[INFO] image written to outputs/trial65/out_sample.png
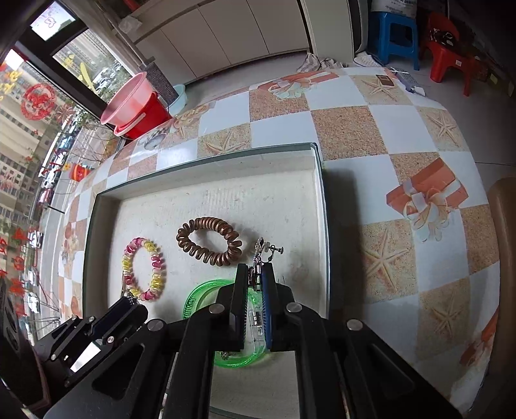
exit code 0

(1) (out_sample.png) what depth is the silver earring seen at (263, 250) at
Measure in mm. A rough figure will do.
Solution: Its depth is about 154 millimeters.
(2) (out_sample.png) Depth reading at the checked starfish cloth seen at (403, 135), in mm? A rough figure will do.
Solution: 142 millimeters, roughly.
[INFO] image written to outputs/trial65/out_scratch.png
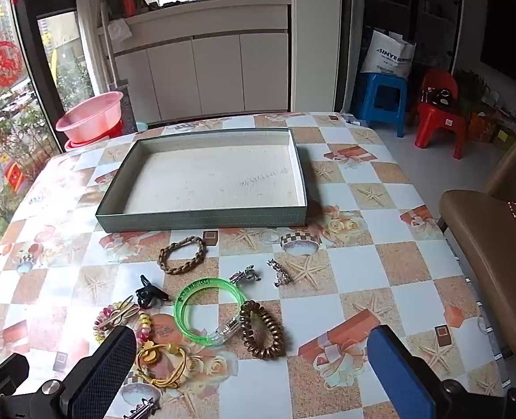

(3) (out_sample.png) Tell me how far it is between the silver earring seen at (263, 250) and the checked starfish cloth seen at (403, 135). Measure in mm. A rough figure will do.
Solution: The distance is about 179 millimeters.
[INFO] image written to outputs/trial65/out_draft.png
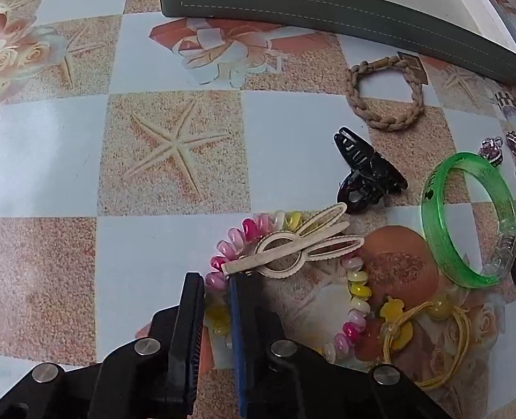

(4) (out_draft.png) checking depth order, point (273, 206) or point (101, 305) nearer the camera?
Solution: Point (101, 305) is closer to the camera.
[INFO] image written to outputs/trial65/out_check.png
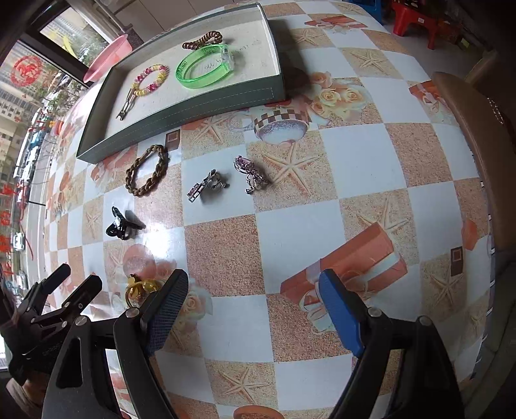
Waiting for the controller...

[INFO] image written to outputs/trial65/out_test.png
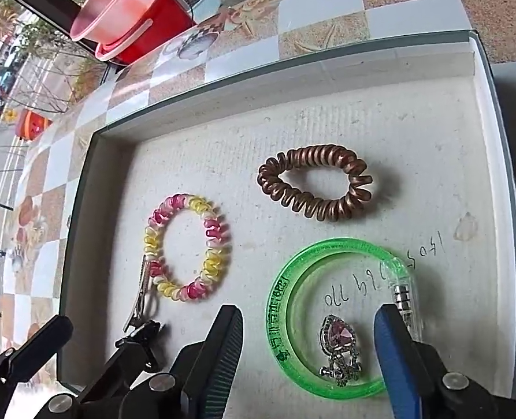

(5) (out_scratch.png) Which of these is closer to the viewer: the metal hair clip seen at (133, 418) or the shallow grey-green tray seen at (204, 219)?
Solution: The closer one is the metal hair clip.
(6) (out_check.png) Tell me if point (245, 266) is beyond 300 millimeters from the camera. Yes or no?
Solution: no
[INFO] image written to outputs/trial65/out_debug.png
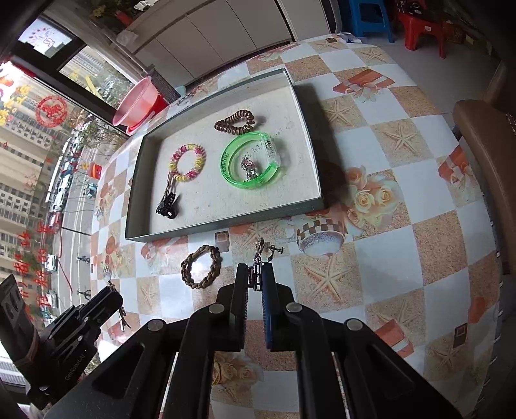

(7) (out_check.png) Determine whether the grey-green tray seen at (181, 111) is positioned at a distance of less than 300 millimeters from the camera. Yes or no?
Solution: yes
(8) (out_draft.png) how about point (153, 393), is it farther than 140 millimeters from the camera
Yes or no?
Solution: no
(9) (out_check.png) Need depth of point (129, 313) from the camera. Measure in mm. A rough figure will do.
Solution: 68 millimeters.
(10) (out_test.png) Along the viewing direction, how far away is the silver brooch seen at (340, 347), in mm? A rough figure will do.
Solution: Maybe 146 millimeters.
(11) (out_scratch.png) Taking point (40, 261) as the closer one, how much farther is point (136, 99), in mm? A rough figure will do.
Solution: About 1304 millimeters further away.
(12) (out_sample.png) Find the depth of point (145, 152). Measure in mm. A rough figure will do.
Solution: I'd say 248 millimeters.
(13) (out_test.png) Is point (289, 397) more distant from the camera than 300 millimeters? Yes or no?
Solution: no
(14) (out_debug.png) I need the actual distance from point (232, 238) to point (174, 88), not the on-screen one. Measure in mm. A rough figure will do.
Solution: Straight line: 1743 millimeters.
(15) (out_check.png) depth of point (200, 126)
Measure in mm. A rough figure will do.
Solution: It's 181 millimeters away.
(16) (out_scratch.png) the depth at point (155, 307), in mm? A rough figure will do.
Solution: About 274 millimeters from the camera.
